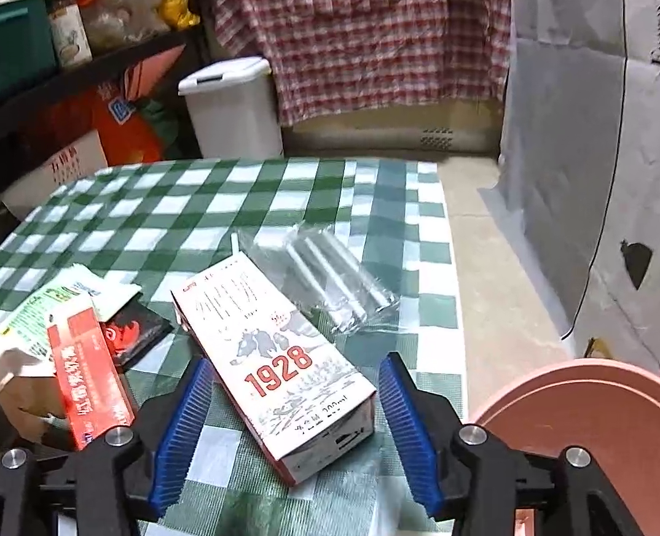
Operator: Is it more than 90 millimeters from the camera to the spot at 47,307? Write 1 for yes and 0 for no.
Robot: 1
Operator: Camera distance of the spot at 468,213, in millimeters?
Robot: 858
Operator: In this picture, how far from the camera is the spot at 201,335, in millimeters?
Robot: 170
